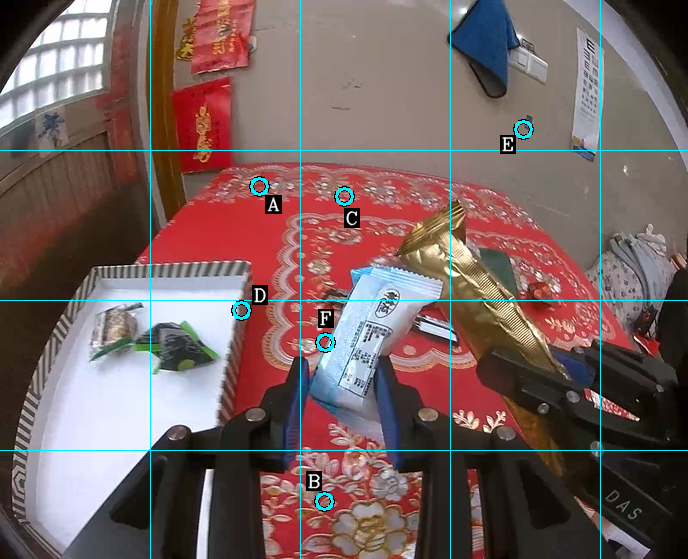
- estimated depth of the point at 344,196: 18.6 inches.
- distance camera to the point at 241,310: 8.4 inches.
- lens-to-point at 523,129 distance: 20.9 inches.
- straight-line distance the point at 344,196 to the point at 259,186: 7.0 inches.
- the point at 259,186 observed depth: 19.4 inches.
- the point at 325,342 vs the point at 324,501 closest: The point at 324,501.
